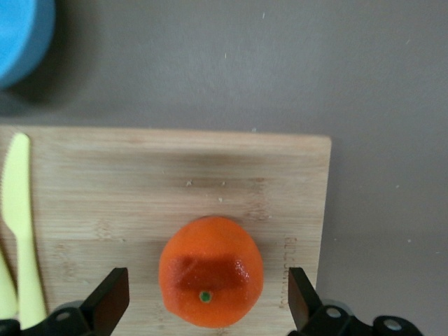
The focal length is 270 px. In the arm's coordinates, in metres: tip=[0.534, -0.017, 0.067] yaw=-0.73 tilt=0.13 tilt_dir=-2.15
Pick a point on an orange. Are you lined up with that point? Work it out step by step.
Orange: pixel (211, 274)
Going straight down, the gripper lands at: (209, 267)
Gap right in the picture ≈ 0.001 m
Gap up in the picture ≈ -0.004 m
Picture right, in the arm's axes = (cos(yaw), sin(yaw)) = (cos(-0.73), sin(-0.73)) = (0.745, -0.667)
Picture up, in the arm's axes = (-sin(yaw), cos(yaw)) = (0.667, 0.745)
Move = gap right · picture right + gap up · picture up = 0.001 · (0.745, -0.667) + (-0.004) · (0.667, 0.745) = (-0.002, -0.004) m
Target = tip + move = (0.534, -0.017) + (-0.002, -0.004) = (0.532, -0.021) m
Length of the move = √((-0.002)² + (-0.004)²) = 0.004 m
Lined up (within 0.02 m)? 0.004 < 0.02, so yes
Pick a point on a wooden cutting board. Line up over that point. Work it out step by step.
Wooden cutting board: pixel (141, 181)
Going straight down, the gripper lands at: (209, 267)
Gap right in the picture ≈ -0.054 m
Gap up in the picture ≈ 0.043 m
Picture right, in the arm's axes = (cos(yaw), sin(yaw)) = (cos(-0.73), sin(-0.73)) = (0.745, -0.667)
Picture up, in the arm's axes = (-sin(yaw), cos(yaw)) = (0.667, 0.745)
Move = gap right · picture right + gap up · picture up = -0.054 · (0.745, -0.667) + 0.043 · (0.667, 0.745) = (-0.012, 0.068) m
Target = tip + move = (0.534, -0.017) + (-0.012, 0.068) = (0.522, 0.051) m
Length of the move = √((-0.012)² + 0.068²) = 0.069 m
Lined up already (within 0.02 m)? 0.069 ≥ 0.02, so no
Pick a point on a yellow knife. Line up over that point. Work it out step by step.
Yellow knife: pixel (18, 209)
Going straight down, the gripper lands at: (209, 267)
Gap right in the picture ≈ -0.149 m
Gap up in the picture ≈ 0.025 m
Picture right, in the arm's axes = (cos(yaw), sin(yaw)) = (cos(-0.73), sin(-0.73)) = (0.745, -0.667)
Picture up, in the arm's axes = (-sin(yaw), cos(yaw)) = (0.667, 0.745)
Move = gap right · picture right + gap up · picture up = -0.149 · (0.745, -0.667) + 0.025 · (0.667, 0.745) = (-0.094, 0.118) m
Target = tip + move = (0.534, -0.017) + (-0.094, 0.118) = (0.440, 0.101) m
Length of the move = √((-0.094)² + 0.118²) = 0.151 m
Lined up already (within 0.02 m)? 0.151 ≥ 0.02, so no
